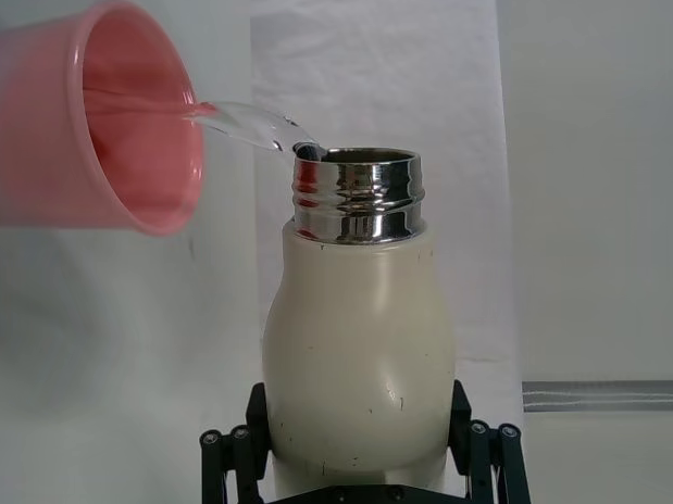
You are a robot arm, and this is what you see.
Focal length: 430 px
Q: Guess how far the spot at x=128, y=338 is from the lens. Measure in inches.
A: 9.8 in
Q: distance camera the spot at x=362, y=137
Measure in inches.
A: 21.9 in
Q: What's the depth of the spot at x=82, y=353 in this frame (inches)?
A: 8.3 in
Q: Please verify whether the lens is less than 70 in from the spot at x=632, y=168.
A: yes
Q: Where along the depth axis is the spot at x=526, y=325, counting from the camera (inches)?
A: 29.6 in
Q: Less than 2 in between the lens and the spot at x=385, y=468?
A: no
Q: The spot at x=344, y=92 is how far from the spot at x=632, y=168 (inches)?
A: 22.4 in
